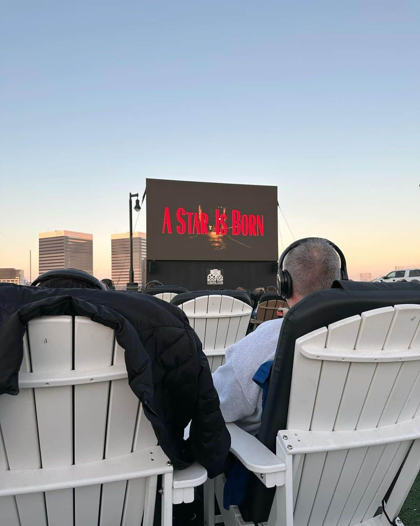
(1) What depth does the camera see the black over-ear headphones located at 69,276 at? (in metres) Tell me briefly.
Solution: The camera is separated from the black over-ear headphones located at 69,276 by 1.47 m.
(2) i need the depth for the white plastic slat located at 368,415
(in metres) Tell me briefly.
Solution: The white plastic slat located at 368,415 appears at a camera distance of 1.32 m.
